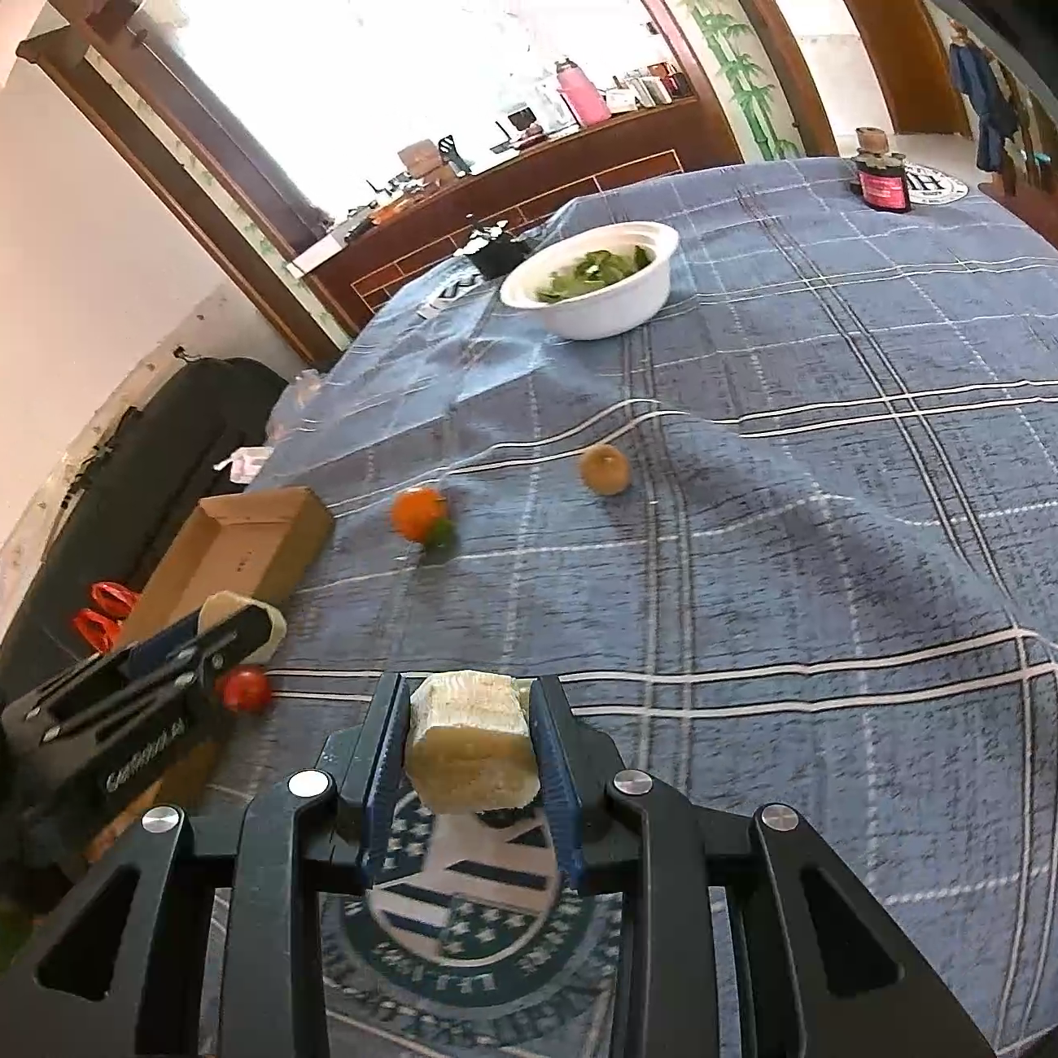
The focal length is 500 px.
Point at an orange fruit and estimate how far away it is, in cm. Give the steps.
Position in the image: (418, 512)
Endpoints: (391, 516), (448, 516)
Span in the image = 448 - 391 = 57 px
True span: about 3.5 cm
Distance = focal length * true span / span in the image = 500 * 3.5 / 57 = 30.7 cm
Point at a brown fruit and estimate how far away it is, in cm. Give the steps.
Position in the image: (604, 468)
Endpoints: (604, 443), (604, 495)
Span in the image = 495 - 443 = 52 px
True span: about 2.7 cm
Distance = focal length * true span / span in the image = 500 * 2.7 / 52 = 26.0 cm
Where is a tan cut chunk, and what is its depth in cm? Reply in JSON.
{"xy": [468, 732], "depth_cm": 10.4}
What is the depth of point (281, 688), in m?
0.305
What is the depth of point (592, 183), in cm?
88.5
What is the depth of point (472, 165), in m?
0.980
